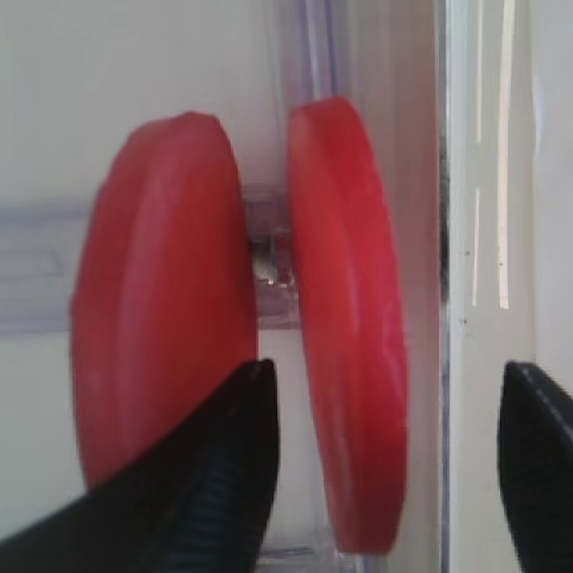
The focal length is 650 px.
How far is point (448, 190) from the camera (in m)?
0.17
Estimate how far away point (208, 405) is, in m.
0.10
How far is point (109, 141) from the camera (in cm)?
15.8
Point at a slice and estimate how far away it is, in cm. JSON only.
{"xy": [345, 257], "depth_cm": 8.9}
